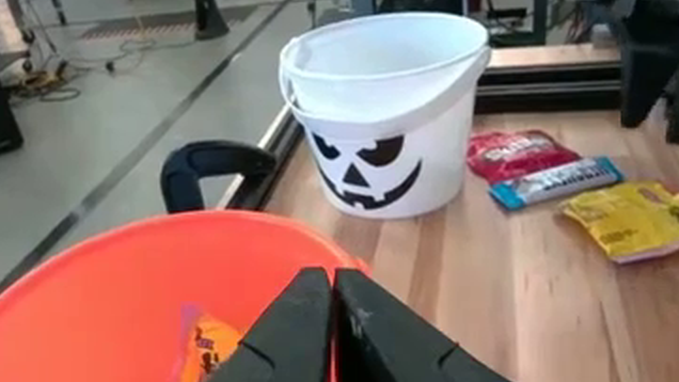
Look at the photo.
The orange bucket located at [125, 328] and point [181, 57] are 12.7 ft apart.
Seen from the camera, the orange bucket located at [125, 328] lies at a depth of 0.9 ft.
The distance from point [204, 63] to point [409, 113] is 11.5 ft.
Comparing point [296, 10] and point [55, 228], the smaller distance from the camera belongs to point [55, 228].
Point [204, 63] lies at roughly 12.2 ft from the camera.
